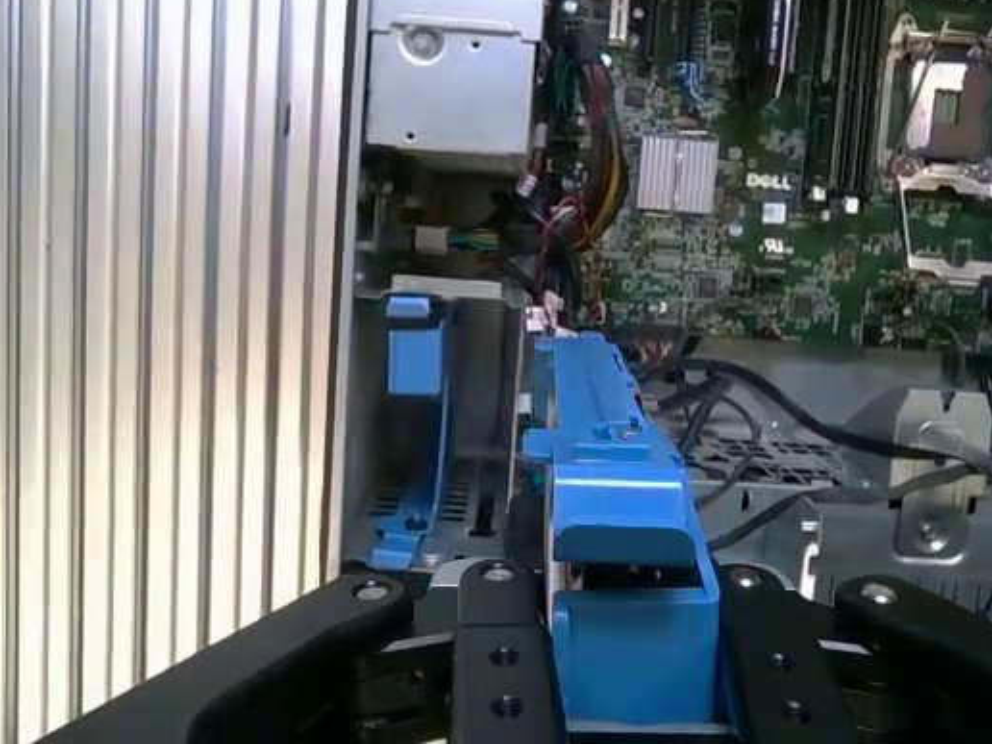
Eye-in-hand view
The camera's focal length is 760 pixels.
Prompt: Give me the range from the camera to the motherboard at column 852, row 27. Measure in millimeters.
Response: 444 millimeters.

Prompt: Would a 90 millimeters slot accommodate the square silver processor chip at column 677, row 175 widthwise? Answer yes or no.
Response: yes

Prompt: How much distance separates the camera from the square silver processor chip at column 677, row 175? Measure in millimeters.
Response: 447 millimeters from the camera.

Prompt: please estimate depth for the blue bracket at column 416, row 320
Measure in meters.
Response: Around 0.316 meters.

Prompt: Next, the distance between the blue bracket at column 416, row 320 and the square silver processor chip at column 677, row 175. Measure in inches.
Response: It's about 8.0 inches.

